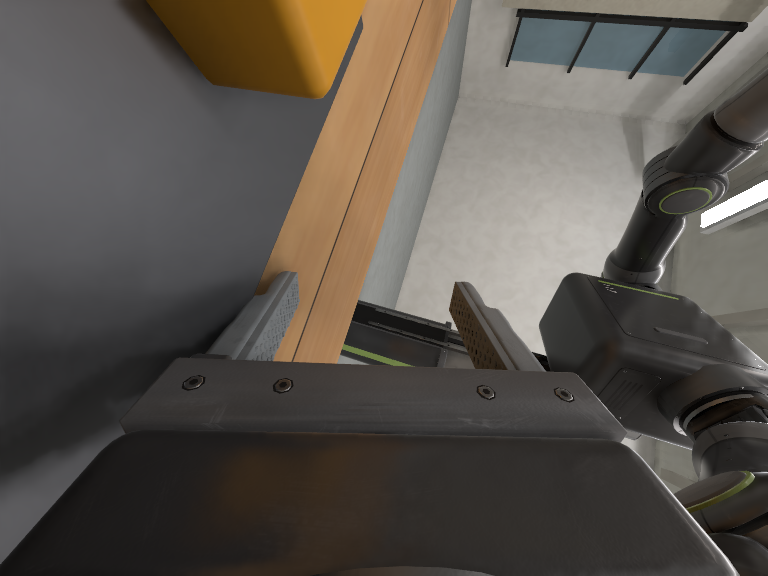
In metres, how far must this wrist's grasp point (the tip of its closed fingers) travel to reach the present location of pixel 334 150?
0.095

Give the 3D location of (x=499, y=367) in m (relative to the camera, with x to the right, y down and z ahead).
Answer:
(0.042, 0.029, 0.103)

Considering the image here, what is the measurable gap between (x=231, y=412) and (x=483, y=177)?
25.341ft

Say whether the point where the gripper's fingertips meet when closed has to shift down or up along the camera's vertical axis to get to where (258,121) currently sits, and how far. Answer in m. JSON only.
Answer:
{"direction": "up", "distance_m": 0.063}

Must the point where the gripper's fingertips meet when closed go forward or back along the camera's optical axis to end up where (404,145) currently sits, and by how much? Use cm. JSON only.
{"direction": "forward", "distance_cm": 17.9}

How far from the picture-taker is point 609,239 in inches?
240.12

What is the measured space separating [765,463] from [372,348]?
572mm

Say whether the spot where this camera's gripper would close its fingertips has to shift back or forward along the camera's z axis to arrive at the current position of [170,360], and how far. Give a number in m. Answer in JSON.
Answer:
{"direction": "back", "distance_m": 0.071}

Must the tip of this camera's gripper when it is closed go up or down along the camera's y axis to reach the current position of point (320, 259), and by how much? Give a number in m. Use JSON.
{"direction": "up", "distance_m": 0.023}

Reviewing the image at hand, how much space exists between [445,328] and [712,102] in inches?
371.15

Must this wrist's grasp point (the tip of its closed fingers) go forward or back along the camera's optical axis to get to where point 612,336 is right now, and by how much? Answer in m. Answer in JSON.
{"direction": "forward", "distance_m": 0.300}

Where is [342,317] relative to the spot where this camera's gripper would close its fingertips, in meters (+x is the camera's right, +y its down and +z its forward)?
(-0.038, 0.028, 0.120)

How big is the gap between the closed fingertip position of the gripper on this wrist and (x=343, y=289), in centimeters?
10.6

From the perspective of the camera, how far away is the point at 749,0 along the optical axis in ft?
14.069

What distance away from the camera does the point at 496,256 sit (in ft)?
20.766

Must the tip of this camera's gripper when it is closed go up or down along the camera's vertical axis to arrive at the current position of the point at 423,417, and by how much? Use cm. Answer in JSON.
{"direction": "down", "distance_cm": 2.7}

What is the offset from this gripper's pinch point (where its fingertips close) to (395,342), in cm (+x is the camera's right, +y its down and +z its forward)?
(3.2, 13.0, 51.5)

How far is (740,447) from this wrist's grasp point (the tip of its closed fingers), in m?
0.402

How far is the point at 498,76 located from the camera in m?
6.739

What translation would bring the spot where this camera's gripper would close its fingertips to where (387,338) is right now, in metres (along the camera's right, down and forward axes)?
(0.013, 0.121, 0.522)
